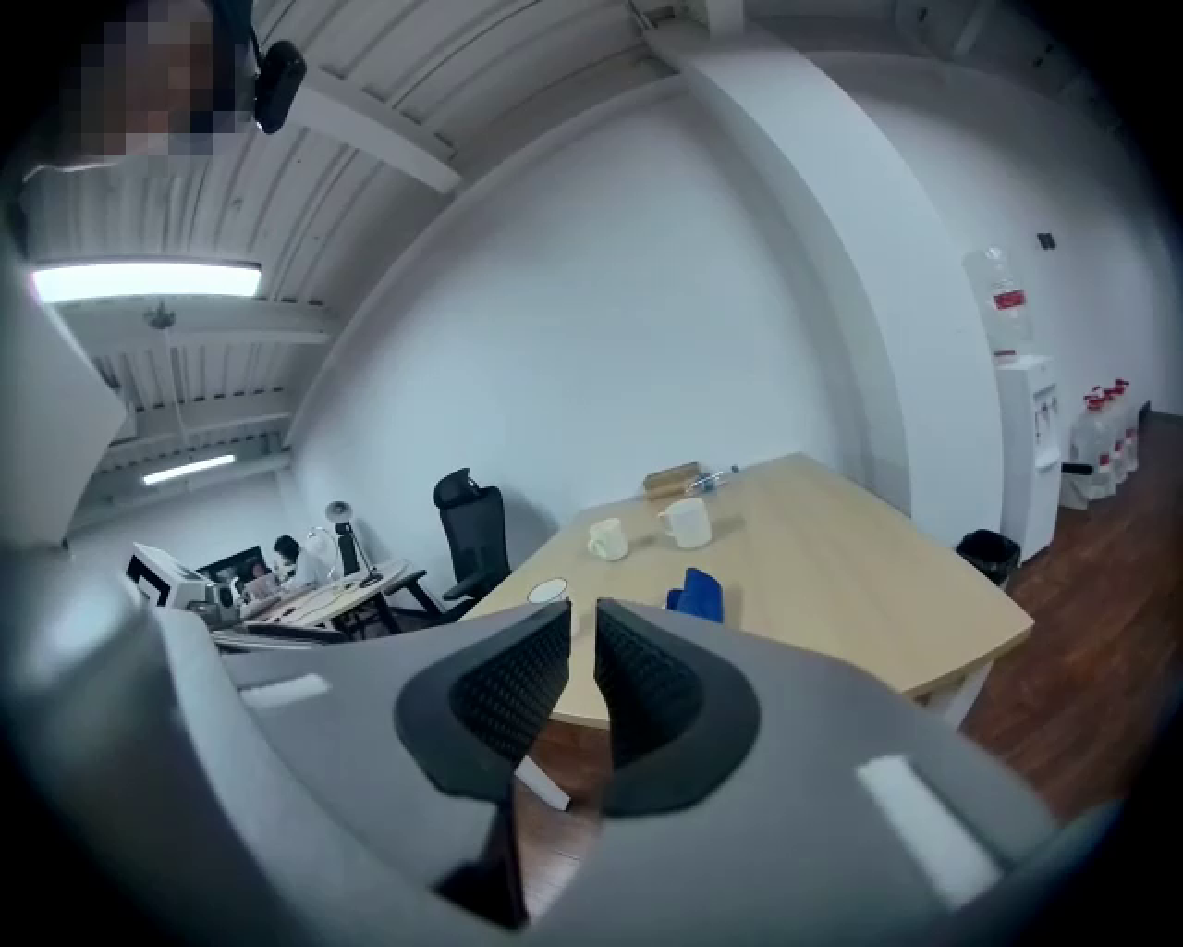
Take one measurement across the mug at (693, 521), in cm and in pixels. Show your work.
Actual span ≈ 10.5 cm
Opposite edges: (665, 531), (709, 516)
Apparent span = √((709 − 665)² + (531 − 516)²) = 46 px
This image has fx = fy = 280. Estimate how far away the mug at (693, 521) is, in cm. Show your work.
Distance from the camera = focal length × actual span / apparent span = 280 × 10.5 / 46 = 63.9 cm
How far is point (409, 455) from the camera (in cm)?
177.9
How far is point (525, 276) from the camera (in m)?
1.193
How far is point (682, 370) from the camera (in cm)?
105.2
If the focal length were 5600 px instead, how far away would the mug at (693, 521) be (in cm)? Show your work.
Distance from the camera = focal length × actual span / apparent span = 5600 × 10.5 / 46 = 1278.3 cm
